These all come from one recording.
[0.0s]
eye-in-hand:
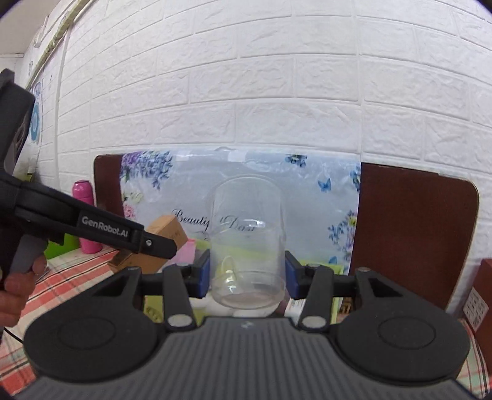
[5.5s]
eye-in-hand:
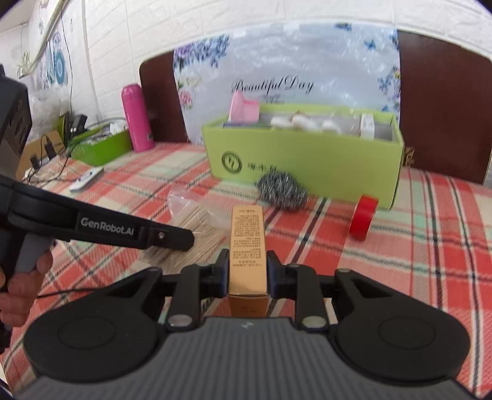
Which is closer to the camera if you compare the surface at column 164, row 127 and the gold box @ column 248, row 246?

the gold box @ column 248, row 246

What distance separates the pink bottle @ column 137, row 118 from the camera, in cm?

about 55.3 cm

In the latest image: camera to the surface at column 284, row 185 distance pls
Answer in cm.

about 26.4 cm

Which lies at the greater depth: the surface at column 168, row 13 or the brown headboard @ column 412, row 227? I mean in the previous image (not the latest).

the surface at column 168, row 13

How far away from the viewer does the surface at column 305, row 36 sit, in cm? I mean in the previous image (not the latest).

about 29.0 cm

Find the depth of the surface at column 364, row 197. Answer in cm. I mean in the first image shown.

about 29.1 cm

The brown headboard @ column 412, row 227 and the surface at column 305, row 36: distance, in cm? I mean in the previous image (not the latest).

about 33.6 cm

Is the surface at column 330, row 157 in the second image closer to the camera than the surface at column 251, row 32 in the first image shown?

yes

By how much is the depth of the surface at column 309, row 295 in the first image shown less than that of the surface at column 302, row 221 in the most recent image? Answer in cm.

19.1 cm

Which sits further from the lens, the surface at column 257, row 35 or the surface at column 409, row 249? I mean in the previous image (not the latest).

the surface at column 257, row 35

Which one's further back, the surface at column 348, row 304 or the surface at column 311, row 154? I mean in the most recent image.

the surface at column 311, row 154

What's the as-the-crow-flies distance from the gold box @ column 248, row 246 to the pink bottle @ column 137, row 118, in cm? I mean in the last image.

about 57.9 cm

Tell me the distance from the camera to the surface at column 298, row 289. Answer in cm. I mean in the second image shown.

about 7.5 cm

